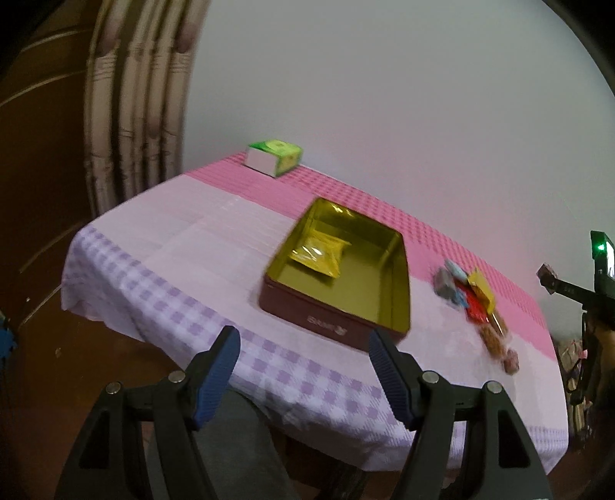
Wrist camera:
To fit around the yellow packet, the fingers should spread 0.069 meters.
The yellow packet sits 0.342 meters from the camera.
